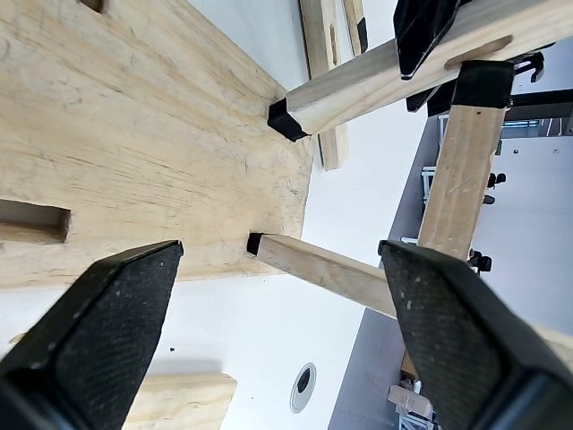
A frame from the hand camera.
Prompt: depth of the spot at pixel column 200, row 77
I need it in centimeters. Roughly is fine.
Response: 15

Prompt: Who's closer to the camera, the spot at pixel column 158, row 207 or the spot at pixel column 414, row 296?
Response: spot at pixel column 414, row 296

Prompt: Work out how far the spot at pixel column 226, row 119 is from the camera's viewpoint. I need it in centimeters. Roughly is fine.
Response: 17

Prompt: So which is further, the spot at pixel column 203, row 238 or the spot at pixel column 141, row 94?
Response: spot at pixel column 203, row 238

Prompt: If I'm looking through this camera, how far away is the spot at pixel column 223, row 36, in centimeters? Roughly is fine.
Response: 16

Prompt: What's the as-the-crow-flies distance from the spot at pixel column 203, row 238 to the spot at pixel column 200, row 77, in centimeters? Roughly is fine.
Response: 9

